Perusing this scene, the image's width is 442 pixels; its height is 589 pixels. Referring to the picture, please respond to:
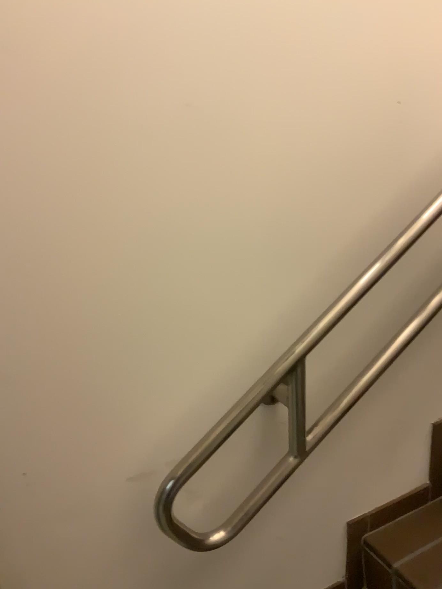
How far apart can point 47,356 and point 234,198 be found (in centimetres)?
40

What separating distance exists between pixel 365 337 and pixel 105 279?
604 mm

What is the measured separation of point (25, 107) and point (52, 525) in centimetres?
68

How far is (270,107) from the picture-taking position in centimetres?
87

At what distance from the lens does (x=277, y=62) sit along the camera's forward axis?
33.8 inches

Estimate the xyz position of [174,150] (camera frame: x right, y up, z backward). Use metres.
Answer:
(-0.07, 0.23, -0.81)

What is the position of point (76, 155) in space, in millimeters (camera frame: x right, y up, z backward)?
(-212, 204, -747)

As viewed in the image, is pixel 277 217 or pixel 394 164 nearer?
pixel 277 217

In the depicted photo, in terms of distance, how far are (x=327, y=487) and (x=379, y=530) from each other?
8.8 inches

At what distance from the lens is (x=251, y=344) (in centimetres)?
99

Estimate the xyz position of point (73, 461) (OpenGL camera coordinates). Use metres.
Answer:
(-0.25, -0.28, -0.87)

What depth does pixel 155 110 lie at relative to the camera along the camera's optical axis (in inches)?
30.9

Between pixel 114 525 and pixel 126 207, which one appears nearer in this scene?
pixel 126 207

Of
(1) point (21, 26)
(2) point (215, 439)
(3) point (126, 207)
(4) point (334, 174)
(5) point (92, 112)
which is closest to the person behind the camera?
(1) point (21, 26)

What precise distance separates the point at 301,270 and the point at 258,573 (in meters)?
0.70

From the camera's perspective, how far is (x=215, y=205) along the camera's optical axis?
87 centimetres

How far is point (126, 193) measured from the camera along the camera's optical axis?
80cm

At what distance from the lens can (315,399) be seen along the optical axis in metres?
1.10

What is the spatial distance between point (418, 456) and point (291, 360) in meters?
0.62

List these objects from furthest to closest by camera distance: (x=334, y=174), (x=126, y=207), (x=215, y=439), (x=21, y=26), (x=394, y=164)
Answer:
1. (x=394, y=164)
2. (x=334, y=174)
3. (x=215, y=439)
4. (x=126, y=207)
5. (x=21, y=26)

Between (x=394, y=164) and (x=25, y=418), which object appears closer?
(x=25, y=418)

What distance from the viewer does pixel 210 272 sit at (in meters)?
0.90

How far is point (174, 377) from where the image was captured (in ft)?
3.03
